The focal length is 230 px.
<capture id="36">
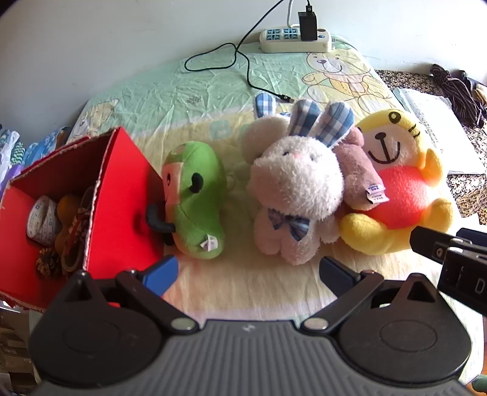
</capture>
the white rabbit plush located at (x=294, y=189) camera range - 16.6 centimeters.
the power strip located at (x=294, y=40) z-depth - 39.9 centimeters.
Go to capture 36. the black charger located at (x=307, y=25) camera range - 35.6 centimeters.
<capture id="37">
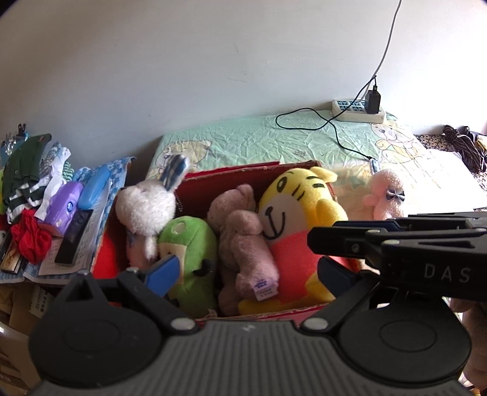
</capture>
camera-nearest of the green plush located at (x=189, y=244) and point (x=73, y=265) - The green plush located at (x=189, y=244).
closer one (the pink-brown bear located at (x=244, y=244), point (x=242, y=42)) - The pink-brown bear located at (x=244, y=244).
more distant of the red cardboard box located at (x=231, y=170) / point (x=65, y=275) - Point (x=65, y=275).
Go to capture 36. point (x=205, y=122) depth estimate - 35.8 centimeters.
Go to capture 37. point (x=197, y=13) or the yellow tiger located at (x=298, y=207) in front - The yellow tiger located at (x=298, y=207).
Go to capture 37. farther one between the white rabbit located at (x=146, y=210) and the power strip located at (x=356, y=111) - The power strip.
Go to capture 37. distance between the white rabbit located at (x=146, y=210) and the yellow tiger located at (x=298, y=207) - 16.6 centimeters.
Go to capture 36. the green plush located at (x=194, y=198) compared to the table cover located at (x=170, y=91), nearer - The green plush.
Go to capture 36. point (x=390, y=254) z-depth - 22.0 centimeters.
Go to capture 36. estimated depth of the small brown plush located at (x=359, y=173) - 19.3 centimeters.
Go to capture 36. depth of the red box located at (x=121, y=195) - 17.6 centimeters.
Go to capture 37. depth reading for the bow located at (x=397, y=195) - 32.8 centimeters.
